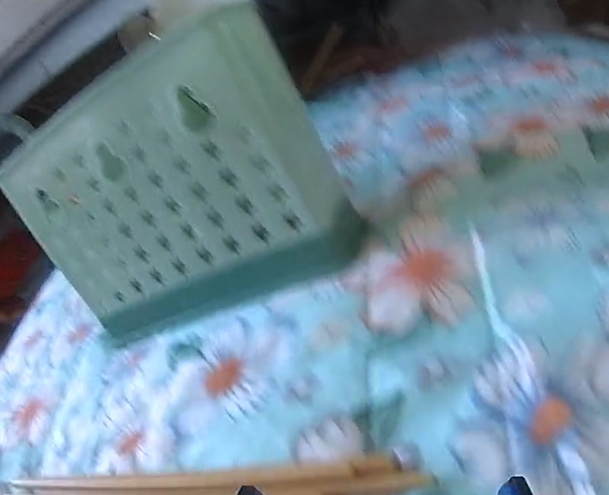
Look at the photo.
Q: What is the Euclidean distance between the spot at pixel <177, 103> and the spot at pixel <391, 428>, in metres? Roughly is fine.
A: 0.17 metres
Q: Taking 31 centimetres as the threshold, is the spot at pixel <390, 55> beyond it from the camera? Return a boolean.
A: True
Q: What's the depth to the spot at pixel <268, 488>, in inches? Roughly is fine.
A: 7 inches
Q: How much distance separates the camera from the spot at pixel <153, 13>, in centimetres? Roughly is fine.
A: 27 centimetres
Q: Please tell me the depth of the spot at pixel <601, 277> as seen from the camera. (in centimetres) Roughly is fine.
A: 19 centimetres
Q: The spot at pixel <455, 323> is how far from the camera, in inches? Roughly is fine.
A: 8 inches
